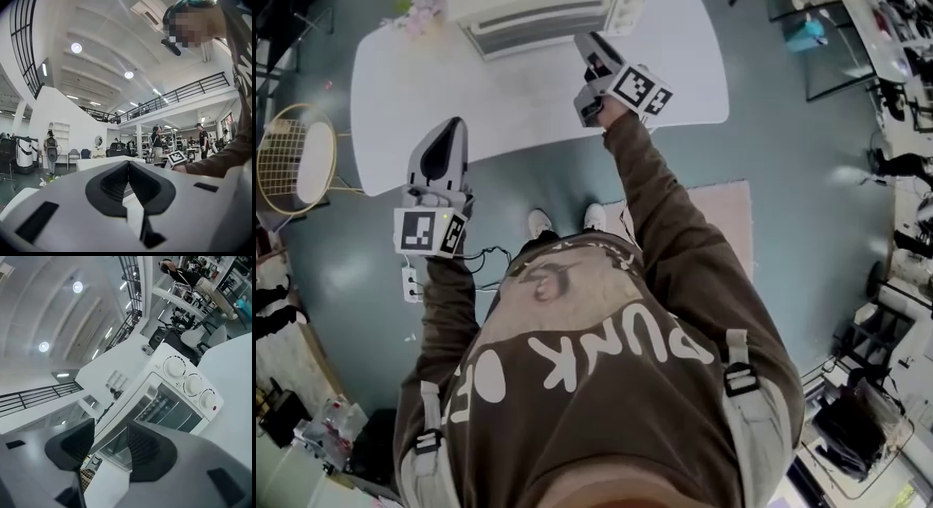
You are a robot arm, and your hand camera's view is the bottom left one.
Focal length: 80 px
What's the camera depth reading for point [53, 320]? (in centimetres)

245cm

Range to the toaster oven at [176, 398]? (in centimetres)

20cm

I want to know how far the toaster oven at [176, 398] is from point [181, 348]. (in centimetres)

128cm

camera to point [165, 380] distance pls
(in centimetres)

19cm

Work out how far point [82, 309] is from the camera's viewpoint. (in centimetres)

313cm

